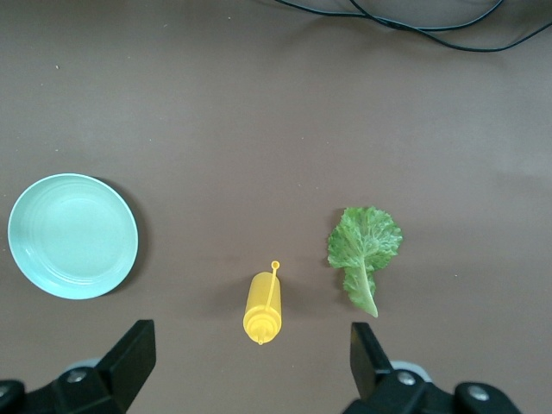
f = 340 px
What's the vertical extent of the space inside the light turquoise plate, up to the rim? approximately 1.8 centimetres
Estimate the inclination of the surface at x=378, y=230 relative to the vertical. approximately 77 deg
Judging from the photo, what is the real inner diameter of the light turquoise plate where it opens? approximately 18.7 centimetres
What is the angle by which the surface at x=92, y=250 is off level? approximately 1 deg
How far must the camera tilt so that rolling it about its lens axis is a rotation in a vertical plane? approximately 83 deg
